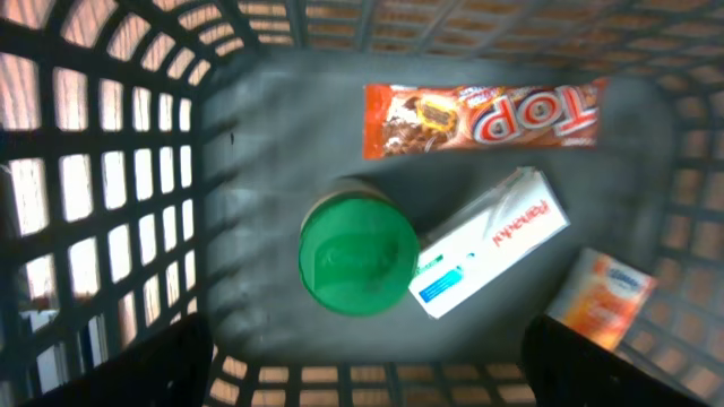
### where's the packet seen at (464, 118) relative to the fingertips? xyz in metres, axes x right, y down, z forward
0.069, -0.093, 0.157

